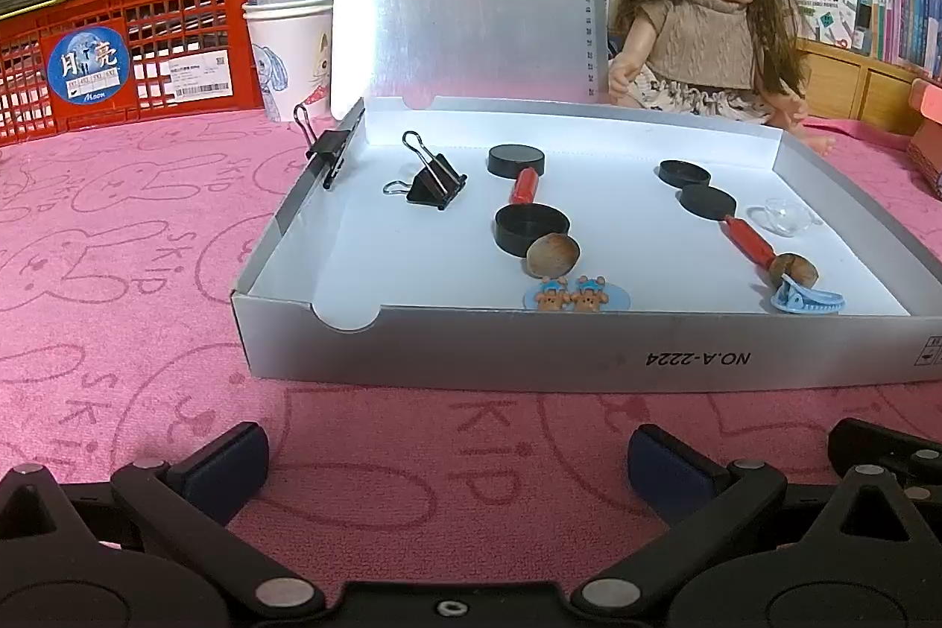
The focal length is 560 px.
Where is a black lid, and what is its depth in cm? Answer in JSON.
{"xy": [506, 159], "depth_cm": 31.6}
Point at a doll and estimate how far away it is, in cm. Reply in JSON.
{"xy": [705, 1], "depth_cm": 38.5}
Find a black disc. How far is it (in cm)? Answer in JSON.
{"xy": [709, 203], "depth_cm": 29.1}
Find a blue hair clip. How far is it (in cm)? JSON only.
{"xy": [796, 300], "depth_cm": 20.8}
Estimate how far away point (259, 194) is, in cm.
30.8
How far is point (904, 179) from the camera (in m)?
0.398
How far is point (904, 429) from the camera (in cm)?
15.9
